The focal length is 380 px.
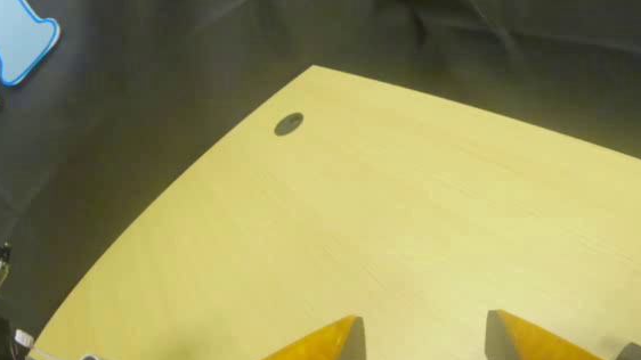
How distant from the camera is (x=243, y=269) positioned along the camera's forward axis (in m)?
0.441

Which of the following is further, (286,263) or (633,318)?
(286,263)

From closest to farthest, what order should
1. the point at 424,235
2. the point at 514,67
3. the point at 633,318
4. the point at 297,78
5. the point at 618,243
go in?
1. the point at 633,318
2. the point at 618,243
3. the point at 424,235
4. the point at 514,67
5. the point at 297,78

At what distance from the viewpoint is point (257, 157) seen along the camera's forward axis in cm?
60.8

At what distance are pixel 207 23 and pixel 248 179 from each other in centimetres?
34.0

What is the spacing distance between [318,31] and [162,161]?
16.75 inches

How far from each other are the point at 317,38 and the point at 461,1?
11.60 inches

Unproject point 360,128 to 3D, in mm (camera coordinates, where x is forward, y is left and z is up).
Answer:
(521, -56, 83)

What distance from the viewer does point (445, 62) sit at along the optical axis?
759 mm

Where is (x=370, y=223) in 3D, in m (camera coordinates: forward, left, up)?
(0.388, -0.051, -0.051)

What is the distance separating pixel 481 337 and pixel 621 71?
1.527 ft

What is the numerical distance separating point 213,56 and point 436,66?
48.9cm

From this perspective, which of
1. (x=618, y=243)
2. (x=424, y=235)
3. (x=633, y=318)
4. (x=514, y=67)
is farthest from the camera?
(x=514, y=67)

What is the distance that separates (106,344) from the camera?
0.488 m

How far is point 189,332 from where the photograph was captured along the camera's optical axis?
0.412 meters

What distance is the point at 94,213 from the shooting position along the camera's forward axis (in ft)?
2.159

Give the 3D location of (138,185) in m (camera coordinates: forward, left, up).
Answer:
(0.695, 0.371, -0.009)

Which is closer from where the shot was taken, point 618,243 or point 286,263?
point 618,243

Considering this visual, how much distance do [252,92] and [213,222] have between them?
334 mm

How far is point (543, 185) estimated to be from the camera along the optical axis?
304 mm

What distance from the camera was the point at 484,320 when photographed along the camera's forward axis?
0.251 m

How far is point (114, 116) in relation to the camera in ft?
1.988

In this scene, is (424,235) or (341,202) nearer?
(424,235)
